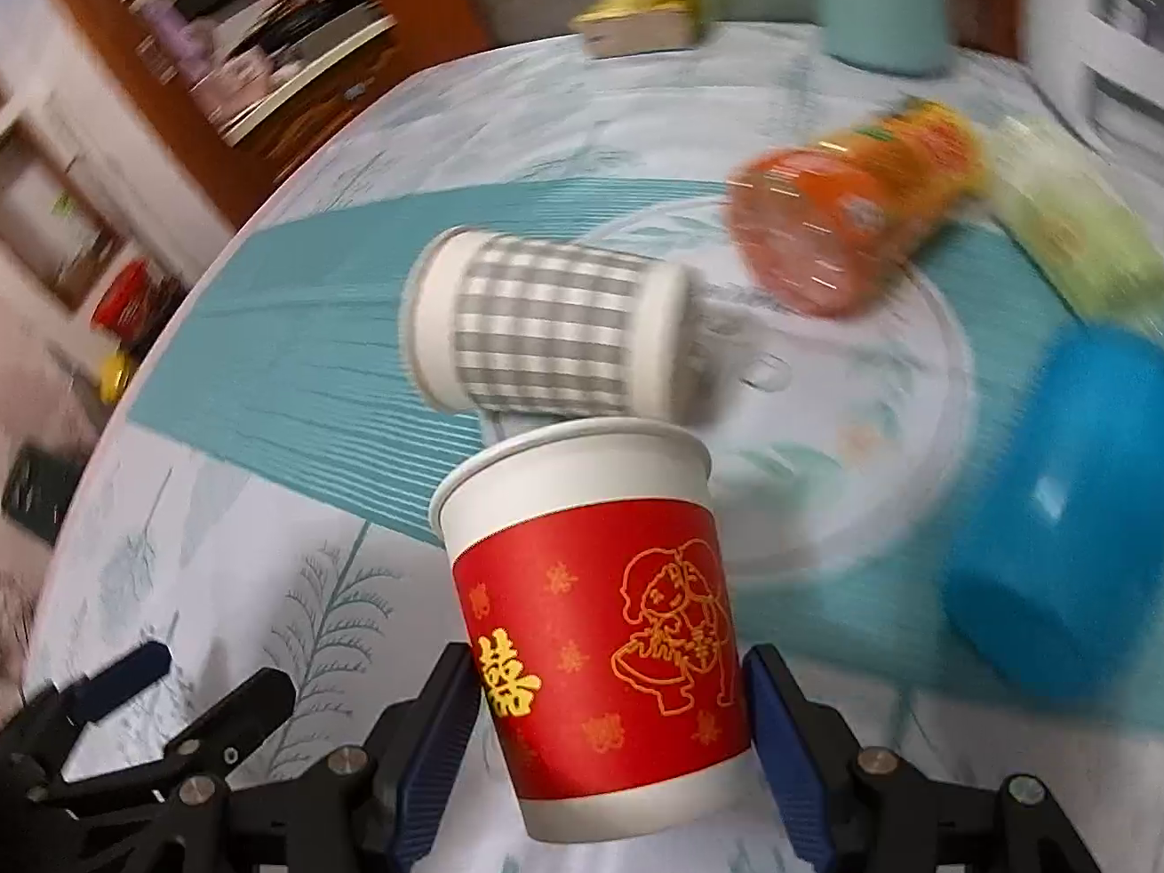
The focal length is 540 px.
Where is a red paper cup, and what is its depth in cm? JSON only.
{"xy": [581, 531], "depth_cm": 9.5}
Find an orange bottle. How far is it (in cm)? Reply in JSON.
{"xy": [823, 222], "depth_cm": 15.1}
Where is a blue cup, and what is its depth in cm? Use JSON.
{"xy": [1055, 567], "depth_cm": 9.3}
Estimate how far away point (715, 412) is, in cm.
19.0
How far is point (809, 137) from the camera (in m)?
0.255
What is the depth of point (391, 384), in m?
0.240
